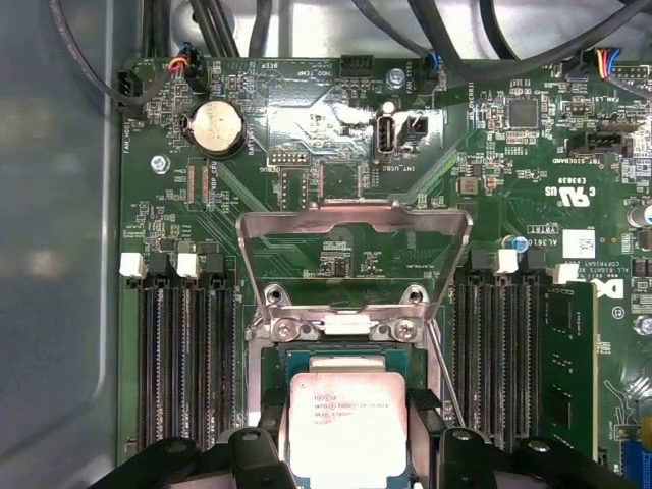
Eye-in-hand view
Prompt: Given 7 cm, is the cpu @ [348, 428] nearer the camera than that? Yes or no?
Response: no

Prompt: Given 11 cm, is the spot at pixel [145, 184] nearer the camera than that? Yes or no?
Response: no

Prompt: Given 30 cm, is the spot at pixel [384, 403] nearer the camera than that? Yes or no?
Response: yes

Prompt: Given 10 cm, is the spot at pixel [119, 307] nearer the camera than that? Yes or no?
Response: no

Prompt: Given 6.5 cm, is the spot at pixel [176, 346] nearer the camera than that? Yes or no?
Response: no

Prompt: Given 20 cm, is the spot at pixel [576, 330] nearer the camera than that? Yes or no?
Response: yes

Prompt: Give me the difference in range between the spot at pixel [454, 123] and the spot at pixel [78, 432], the first being farther. In centimetres, please.
Response: 2.4 cm

